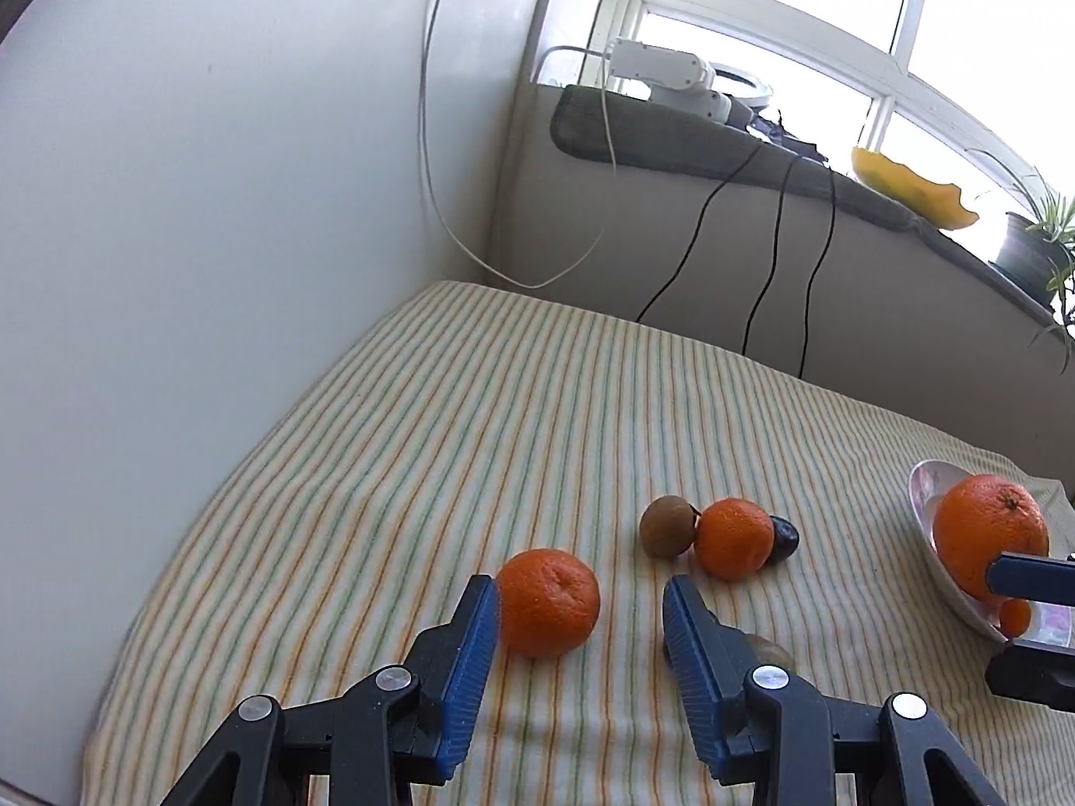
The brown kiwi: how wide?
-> 26 mm.
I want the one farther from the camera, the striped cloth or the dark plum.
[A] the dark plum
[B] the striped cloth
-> [B] the striped cloth
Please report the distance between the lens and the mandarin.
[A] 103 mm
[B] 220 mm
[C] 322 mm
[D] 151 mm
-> [D] 151 mm
